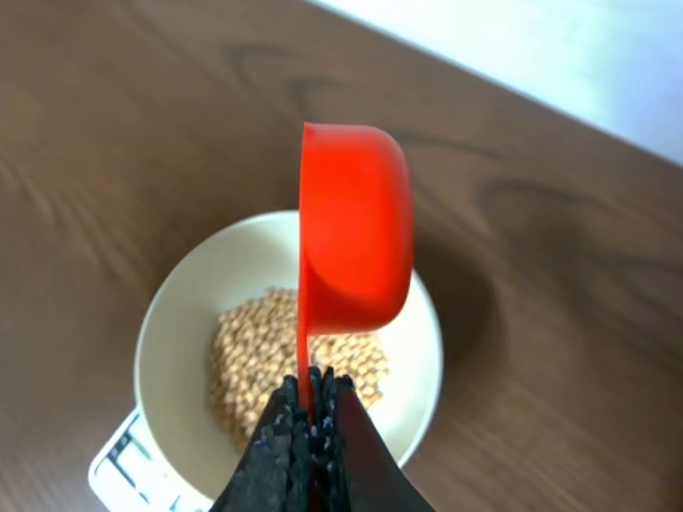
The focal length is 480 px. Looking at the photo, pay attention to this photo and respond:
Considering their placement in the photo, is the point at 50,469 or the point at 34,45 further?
the point at 34,45

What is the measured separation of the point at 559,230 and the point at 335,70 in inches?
9.95

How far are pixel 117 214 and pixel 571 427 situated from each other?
39.9 centimetres

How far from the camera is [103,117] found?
18.54 inches

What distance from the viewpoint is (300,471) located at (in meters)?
0.068

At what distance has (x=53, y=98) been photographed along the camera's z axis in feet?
1.601

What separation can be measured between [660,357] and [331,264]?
332 mm

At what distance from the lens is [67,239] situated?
0.415m

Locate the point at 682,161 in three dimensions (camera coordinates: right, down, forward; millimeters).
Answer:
(265, -74, 396)

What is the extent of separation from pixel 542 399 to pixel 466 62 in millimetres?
296

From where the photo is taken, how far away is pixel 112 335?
1.235ft

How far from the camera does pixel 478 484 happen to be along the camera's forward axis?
32.0 cm

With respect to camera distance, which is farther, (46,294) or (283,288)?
(46,294)

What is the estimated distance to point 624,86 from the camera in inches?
14.71

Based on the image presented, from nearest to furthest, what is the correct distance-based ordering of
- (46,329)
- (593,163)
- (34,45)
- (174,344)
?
(174,344), (46,329), (593,163), (34,45)

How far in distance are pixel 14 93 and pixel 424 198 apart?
46.0 cm

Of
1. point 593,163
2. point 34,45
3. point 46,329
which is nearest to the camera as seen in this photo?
point 46,329

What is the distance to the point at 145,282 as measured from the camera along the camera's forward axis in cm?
39.3

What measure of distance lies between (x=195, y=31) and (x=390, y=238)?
1.638 ft

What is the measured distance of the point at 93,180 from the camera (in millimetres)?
440

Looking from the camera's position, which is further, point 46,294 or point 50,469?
point 46,294

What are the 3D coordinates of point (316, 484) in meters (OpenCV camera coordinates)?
(-0.004, 0.032, 0.068)

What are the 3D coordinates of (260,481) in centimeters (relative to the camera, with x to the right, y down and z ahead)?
(-1.1, 3.2, 6.6)
